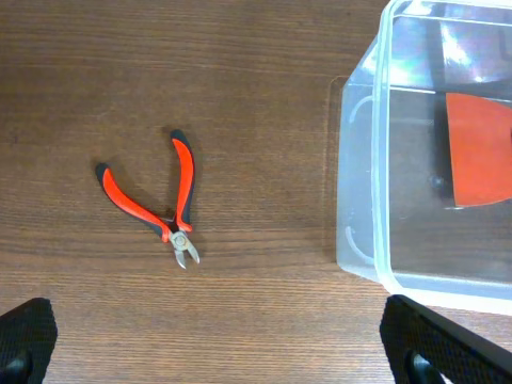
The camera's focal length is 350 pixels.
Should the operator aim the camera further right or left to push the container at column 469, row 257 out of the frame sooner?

left

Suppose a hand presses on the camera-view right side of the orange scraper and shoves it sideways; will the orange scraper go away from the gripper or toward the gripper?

toward the gripper

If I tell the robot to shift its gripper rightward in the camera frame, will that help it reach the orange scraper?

yes

